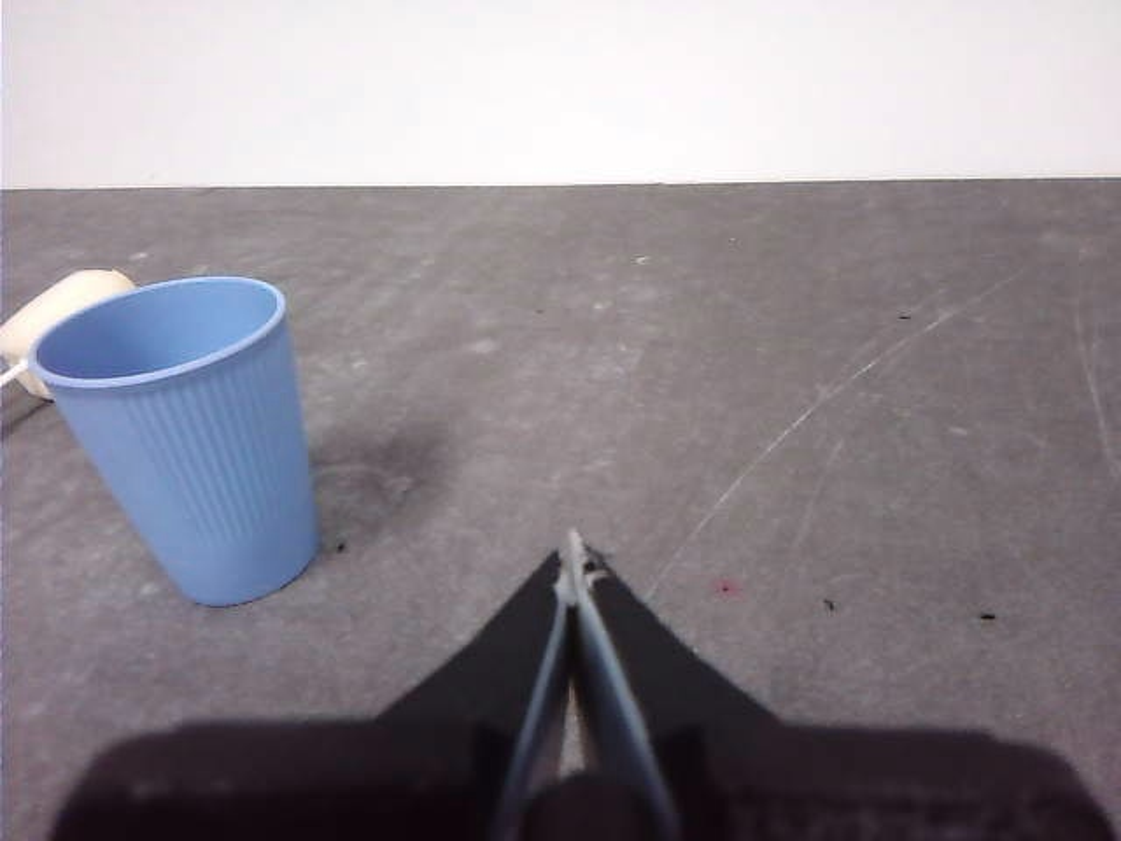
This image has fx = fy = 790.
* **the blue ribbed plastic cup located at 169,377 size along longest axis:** 122 mm
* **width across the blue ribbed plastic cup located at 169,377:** 73 mm
